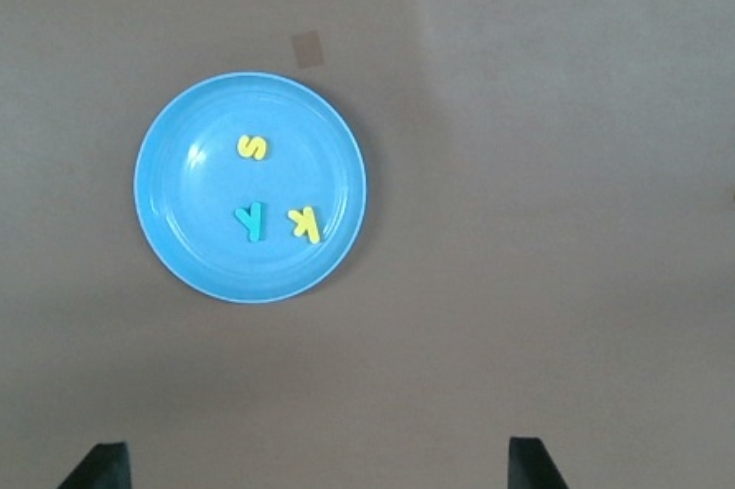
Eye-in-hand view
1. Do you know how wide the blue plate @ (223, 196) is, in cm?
19.6 centimetres
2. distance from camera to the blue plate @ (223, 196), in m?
0.565 metres
